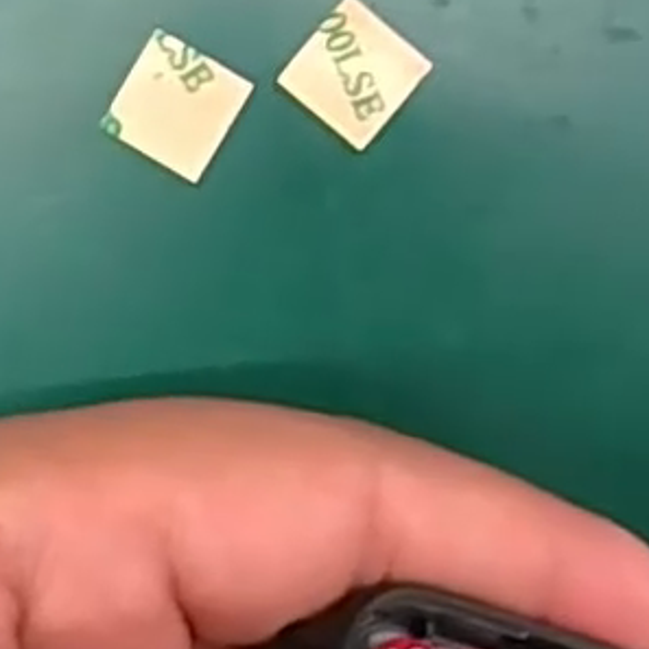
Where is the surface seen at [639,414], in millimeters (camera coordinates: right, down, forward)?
(43, 12, 198)

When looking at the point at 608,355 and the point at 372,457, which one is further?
the point at 608,355

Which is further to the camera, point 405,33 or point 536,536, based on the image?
point 405,33

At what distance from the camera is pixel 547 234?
0.636 feet

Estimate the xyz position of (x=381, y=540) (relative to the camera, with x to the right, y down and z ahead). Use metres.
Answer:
(0.005, 0.021, 0.139)

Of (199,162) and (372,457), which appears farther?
(199,162)

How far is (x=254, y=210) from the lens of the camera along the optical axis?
19.0 cm

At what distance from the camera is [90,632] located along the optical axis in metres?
0.125

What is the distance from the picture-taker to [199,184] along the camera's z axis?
7.42 inches

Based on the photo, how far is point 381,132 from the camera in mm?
189

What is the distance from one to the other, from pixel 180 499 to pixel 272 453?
10mm

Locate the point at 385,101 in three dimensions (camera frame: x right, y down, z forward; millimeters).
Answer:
(8, -30, 189)

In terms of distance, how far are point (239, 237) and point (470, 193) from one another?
32 millimetres

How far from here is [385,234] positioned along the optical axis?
7.54 inches

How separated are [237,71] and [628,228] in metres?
0.058

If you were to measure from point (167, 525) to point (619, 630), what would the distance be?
0.165 feet

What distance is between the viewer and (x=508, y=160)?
0.191 meters

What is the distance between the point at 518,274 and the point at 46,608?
0.093 m

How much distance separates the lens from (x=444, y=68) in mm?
189

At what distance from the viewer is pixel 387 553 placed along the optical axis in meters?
0.140
